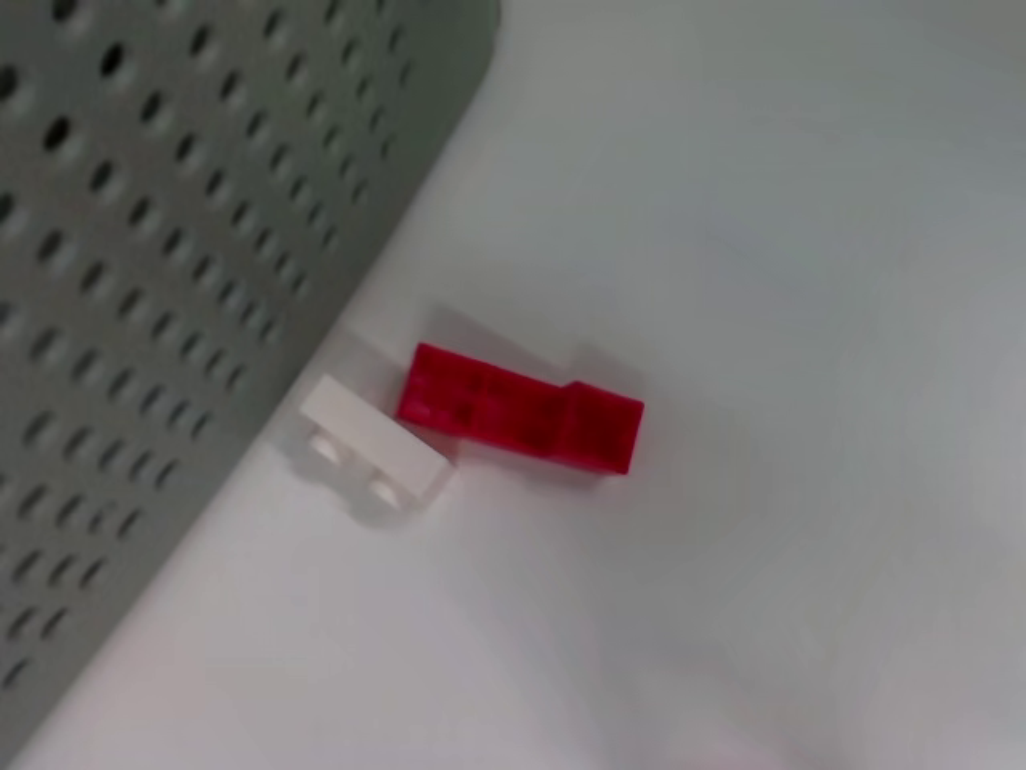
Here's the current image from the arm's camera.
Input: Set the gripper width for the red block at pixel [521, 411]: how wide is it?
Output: 1.6 centimeters
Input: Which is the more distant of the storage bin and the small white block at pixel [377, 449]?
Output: The small white block
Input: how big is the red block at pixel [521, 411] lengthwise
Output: 4.7 centimeters
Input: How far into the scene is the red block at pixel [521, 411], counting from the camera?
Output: 19.7 centimeters
